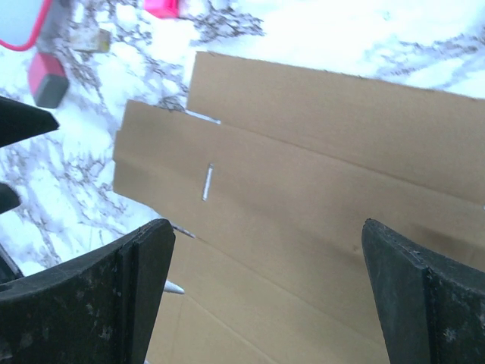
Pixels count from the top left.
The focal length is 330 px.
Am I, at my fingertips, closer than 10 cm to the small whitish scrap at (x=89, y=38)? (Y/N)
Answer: N.
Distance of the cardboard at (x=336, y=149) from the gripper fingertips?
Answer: 72 mm.
